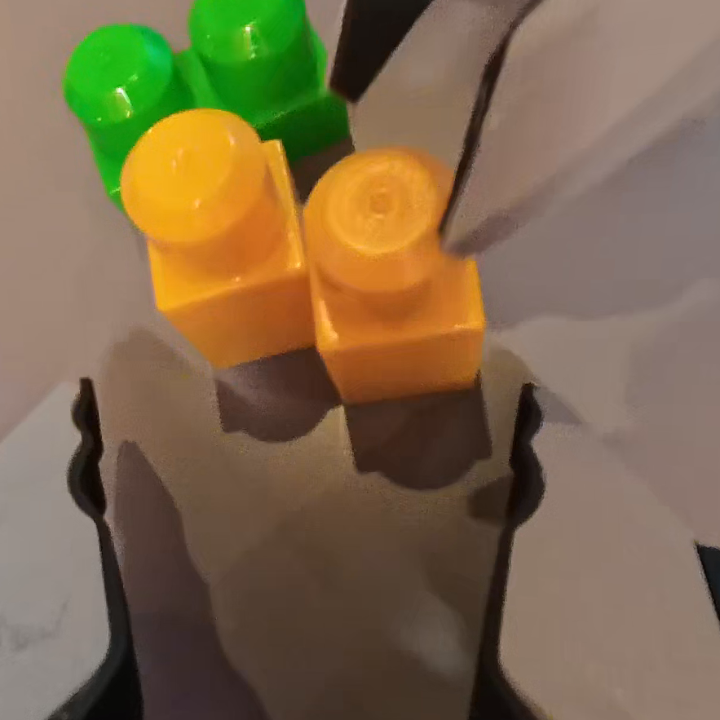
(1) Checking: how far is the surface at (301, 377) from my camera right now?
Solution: 16.3 cm
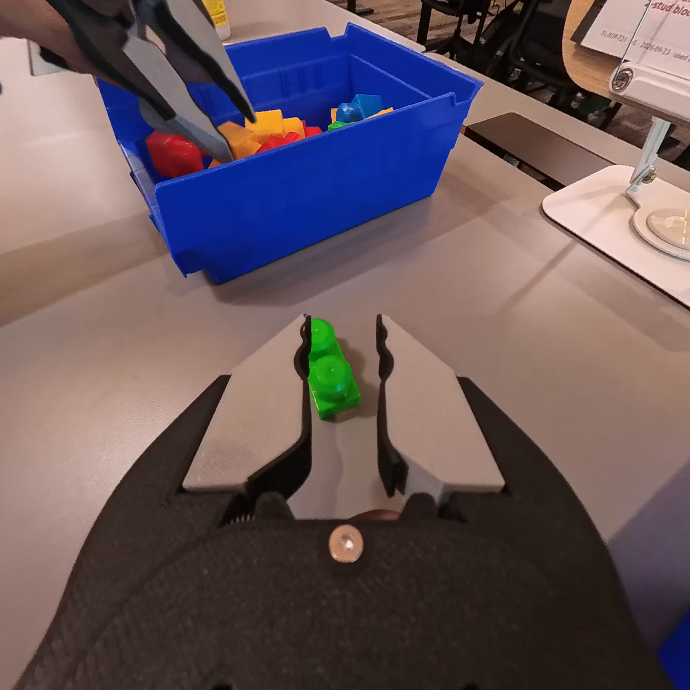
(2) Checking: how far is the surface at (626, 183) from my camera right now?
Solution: 34.2 cm
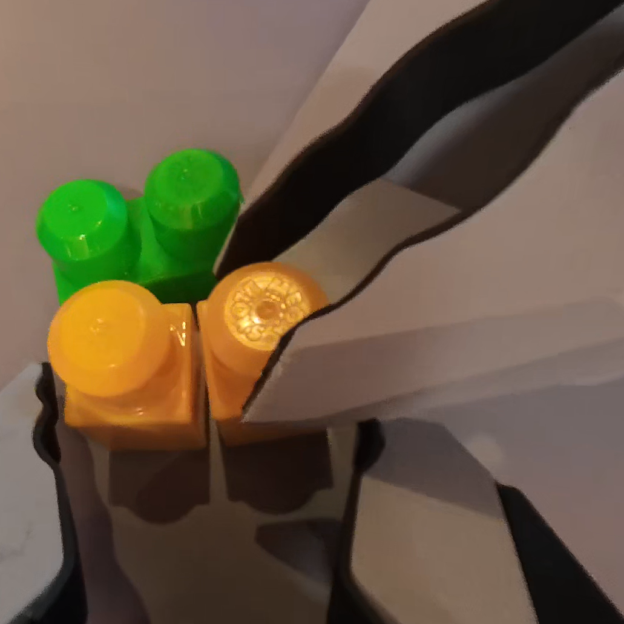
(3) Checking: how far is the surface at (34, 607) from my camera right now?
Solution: 5.4 cm
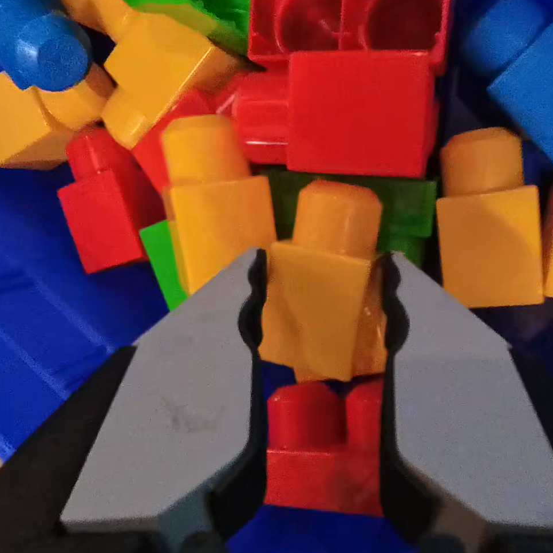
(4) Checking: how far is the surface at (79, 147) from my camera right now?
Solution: 20.6 cm
